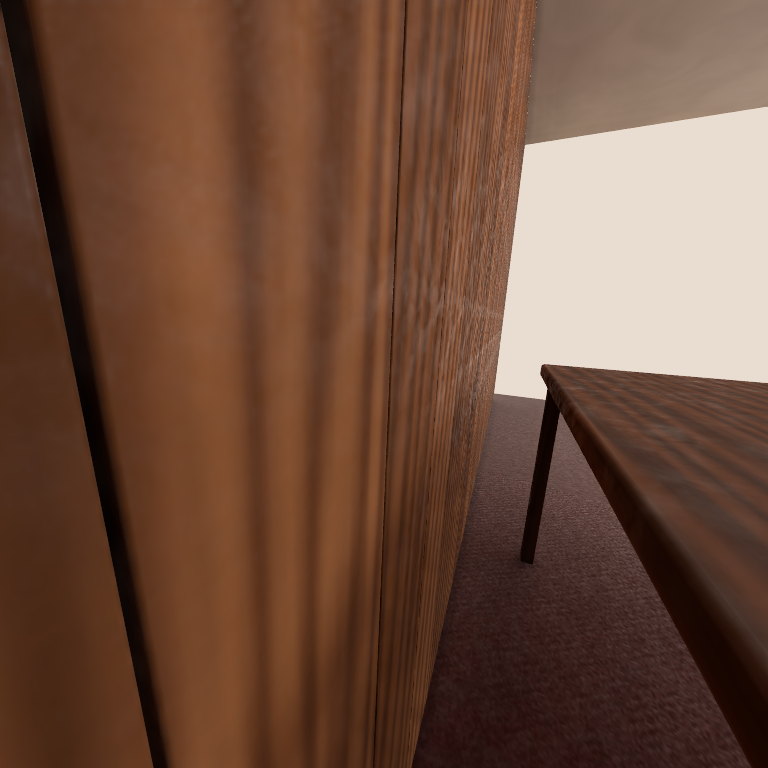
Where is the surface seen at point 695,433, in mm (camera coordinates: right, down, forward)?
(445, 71, 426)

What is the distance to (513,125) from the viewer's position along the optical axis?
114.4 centimetres

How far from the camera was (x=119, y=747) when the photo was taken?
7.7 cm

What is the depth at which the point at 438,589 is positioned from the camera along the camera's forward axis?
0.691 m

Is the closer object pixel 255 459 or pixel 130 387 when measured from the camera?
pixel 130 387

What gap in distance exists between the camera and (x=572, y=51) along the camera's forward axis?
1957 mm

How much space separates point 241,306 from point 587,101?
362.5cm

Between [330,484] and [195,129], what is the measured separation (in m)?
0.148

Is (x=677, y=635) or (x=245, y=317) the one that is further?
(x=677, y=635)

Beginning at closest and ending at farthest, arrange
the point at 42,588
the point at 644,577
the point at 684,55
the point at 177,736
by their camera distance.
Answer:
the point at 42,588 < the point at 177,736 < the point at 644,577 < the point at 684,55

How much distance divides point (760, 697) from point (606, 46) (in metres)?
3.173

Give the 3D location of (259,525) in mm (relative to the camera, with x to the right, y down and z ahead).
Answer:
(-48, 54, 115)

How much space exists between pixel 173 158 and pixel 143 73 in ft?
0.049

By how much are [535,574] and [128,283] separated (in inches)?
55.91

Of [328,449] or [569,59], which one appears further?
[569,59]

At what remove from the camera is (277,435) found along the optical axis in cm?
11.8

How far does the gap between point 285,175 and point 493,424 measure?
110.31 inches

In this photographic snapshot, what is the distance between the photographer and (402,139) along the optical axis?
7.71 inches

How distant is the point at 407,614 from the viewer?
15.60 inches

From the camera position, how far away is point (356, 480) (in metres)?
0.193

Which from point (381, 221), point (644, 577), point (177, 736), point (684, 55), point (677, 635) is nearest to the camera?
point (177, 736)

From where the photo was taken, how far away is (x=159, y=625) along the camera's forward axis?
0.083 metres

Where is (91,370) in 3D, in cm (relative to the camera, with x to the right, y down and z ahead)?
(-6.3, -0.3, 6.4)
